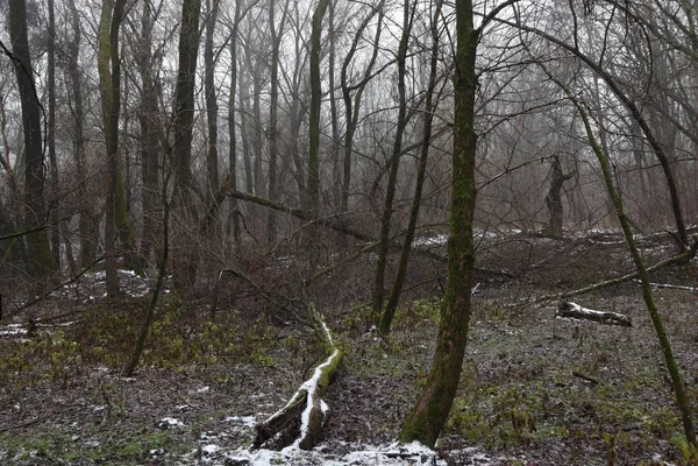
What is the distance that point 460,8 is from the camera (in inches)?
197

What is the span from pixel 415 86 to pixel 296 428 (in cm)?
599

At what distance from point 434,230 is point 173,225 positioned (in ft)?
16.4

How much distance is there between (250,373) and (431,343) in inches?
106

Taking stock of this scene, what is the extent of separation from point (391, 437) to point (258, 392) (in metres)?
2.05

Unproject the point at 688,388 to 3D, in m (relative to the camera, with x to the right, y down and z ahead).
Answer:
(3.20, 1.47, 5.94)

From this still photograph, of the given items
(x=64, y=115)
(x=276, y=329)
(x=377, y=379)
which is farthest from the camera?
(x=64, y=115)

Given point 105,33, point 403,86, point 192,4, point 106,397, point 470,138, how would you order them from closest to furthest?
point 470,138 < point 106,397 < point 403,86 < point 192,4 < point 105,33

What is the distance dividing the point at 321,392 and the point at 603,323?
5491 mm

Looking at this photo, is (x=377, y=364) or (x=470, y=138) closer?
(x=470, y=138)

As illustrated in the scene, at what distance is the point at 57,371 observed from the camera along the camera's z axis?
746 centimetres

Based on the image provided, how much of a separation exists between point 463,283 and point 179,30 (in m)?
11.6

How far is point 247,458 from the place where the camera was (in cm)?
449

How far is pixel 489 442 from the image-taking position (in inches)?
192

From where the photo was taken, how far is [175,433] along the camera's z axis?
531 centimetres

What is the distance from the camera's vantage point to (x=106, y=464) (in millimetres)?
4672

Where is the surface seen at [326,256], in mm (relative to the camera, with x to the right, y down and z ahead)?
(-431, 453, 11961)

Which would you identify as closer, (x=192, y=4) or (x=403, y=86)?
(x=403, y=86)

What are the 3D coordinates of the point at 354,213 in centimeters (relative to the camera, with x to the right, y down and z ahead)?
(11, -39, 1288)

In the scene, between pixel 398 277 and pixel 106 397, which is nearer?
pixel 106 397

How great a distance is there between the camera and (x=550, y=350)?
8000mm

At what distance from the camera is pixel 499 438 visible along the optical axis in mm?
4996

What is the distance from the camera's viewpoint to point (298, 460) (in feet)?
14.8
